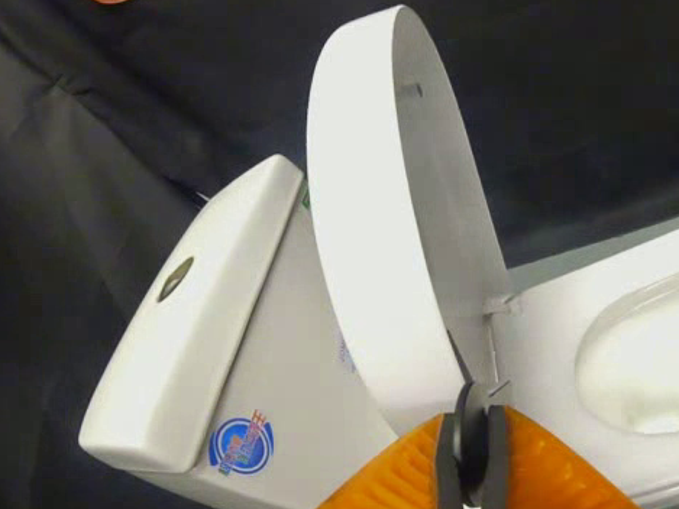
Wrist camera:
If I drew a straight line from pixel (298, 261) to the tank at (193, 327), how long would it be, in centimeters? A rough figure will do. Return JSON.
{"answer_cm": 15}
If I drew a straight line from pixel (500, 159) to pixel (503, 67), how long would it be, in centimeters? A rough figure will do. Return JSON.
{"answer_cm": 25}
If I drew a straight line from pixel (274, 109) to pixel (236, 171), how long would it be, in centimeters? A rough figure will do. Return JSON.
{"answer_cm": 23}
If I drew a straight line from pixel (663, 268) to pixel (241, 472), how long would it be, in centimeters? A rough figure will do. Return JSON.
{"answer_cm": 42}
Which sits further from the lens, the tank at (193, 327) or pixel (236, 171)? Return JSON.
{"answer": "pixel (236, 171)"}
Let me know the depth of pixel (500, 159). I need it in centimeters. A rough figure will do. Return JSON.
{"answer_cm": 97}
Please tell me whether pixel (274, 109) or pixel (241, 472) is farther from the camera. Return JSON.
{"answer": "pixel (274, 109)"}
